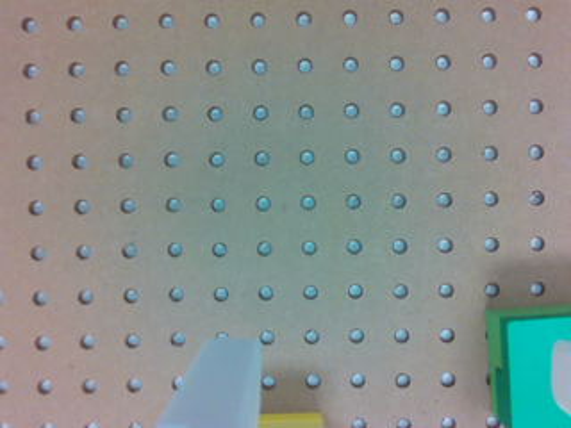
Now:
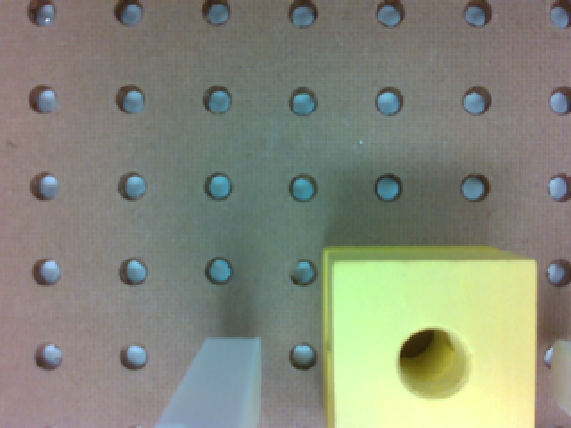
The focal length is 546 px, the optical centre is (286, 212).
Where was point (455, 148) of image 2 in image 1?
[301, 361]
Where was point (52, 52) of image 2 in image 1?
[91, 317]
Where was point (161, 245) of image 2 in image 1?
[149, 415]
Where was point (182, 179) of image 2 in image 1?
[159, 380]
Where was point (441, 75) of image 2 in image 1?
[293, 324]
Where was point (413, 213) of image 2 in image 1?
[281, 395]
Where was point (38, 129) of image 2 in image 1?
[84, 357]
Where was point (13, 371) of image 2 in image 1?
out of view
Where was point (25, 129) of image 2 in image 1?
[78, 357]
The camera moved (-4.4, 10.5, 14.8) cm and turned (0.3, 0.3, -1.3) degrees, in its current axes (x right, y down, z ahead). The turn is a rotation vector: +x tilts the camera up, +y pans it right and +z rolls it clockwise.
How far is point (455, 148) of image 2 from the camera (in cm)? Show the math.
In image 1: (301, 361)
Lens distortion: small
Corrected for the turn = (301, 361) rotated by (-0.3, -0.3, 1.3) degrees = (295, 364)
Disparity in y = 364 - 148 = 216 px
Pixels from centre = 364 - 212 = 152 px
Depth = (focal length × move down - pixels from centre × move ahead) / disparity = (546 × 10.5 - 152 × 14.8) / 216 = (5733 - 2249.6) / 216 = 3483.4 / 216 = 16.1 cm
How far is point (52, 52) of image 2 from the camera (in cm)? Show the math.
In image 1: (91, 317)
Lens distortion: small
Corrected for the turn = (91, 317) rotated by (-0.3, -0.3, 1.3) degrees = (85, 316)
Disparity in y = 316 - 52 = 264 px
Pixels from centre = 316 - 212 = 104 px
Depth = (focal length × move down - pixels from centre × move ahead) / disparity = (546 × 10.5 - 104 × 14.8) / 264 = (5733 - 1539.2) / 264 = 4193.8 / 264 = 15.9 cm
